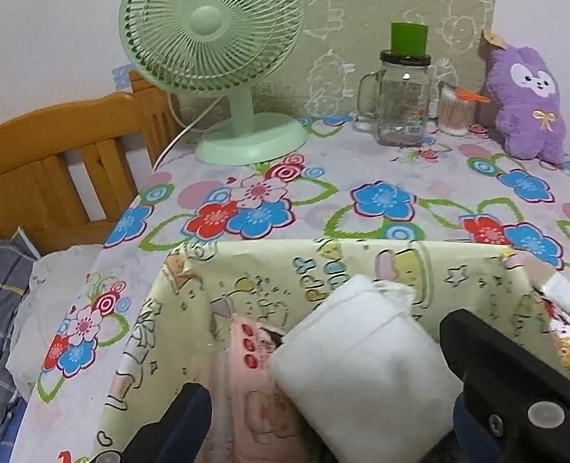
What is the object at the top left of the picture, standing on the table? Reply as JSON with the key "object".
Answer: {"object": "fan"}
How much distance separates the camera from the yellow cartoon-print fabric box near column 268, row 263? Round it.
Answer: I'd say 19 centimetres.
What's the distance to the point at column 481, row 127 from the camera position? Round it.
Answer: Roughly 58 centimetres from the viewpoint.
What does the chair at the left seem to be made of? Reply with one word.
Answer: Wood
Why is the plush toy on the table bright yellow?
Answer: The plush toy is actually purple, not yellow.
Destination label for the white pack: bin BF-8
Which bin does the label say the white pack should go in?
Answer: Bin BF-8
